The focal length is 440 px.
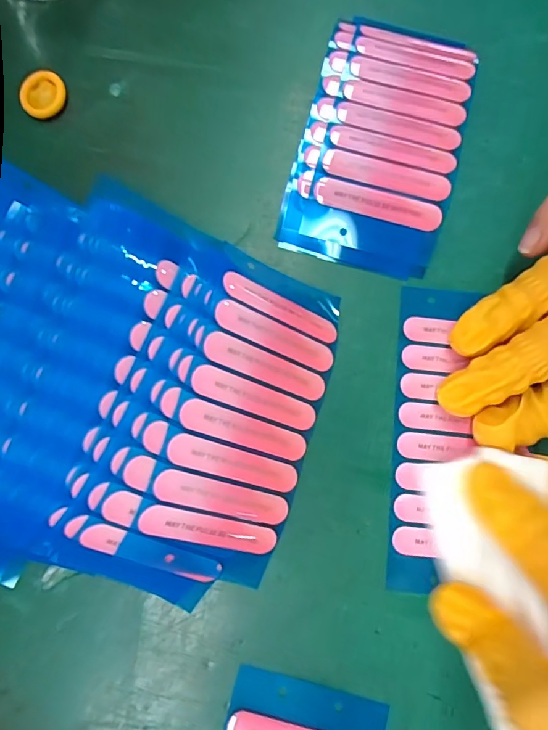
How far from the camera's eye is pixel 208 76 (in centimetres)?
20.4

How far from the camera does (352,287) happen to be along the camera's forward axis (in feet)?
0.613

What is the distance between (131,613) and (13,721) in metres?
0.050

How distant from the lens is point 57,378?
13.9 cm

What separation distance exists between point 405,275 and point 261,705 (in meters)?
0.170

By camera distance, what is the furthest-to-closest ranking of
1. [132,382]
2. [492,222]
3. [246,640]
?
[492,222]
[246,640]
[132,382]

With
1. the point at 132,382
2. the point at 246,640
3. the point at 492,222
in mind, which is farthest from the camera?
the point at 492,222

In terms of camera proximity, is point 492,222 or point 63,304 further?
point 492,222

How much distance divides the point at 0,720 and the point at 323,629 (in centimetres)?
11.4

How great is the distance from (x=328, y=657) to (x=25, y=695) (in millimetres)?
106

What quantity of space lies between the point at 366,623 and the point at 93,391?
125 mm

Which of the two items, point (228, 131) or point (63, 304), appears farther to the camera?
point (228, 131)

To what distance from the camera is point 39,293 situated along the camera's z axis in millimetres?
143

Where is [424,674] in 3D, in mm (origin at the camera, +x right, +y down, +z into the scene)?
(54, 110, 158)

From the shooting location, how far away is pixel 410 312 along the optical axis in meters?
0.184

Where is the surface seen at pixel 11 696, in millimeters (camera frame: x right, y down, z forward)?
(-90, 114, 152)

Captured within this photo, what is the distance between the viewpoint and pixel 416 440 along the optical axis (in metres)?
0.173

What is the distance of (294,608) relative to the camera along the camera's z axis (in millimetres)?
160

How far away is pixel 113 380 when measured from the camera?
5.43 inches

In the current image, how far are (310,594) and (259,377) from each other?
3.20 inches

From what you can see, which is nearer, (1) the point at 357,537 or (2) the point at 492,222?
(1) the point at 357,537

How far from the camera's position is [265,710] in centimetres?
15.3

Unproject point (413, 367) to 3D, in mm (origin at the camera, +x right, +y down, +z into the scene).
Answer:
(56, 1, 179)
